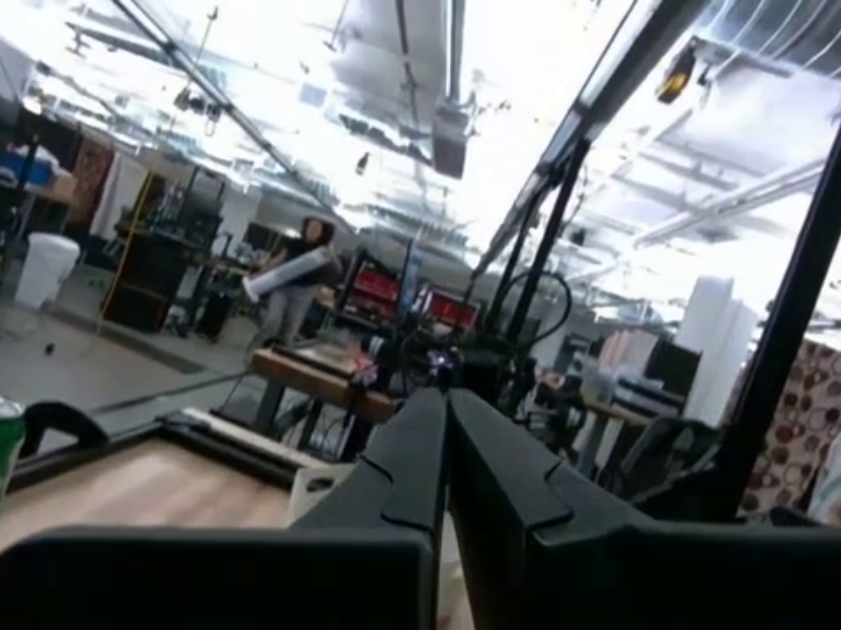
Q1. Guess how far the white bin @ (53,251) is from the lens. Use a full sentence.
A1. In this image, the depth of the white bin @ (53,251) is roughly 4973 mm.

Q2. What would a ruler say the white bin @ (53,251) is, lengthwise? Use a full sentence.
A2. The physical length of the white bin @ (53,251) comes to roughly 656 mm.

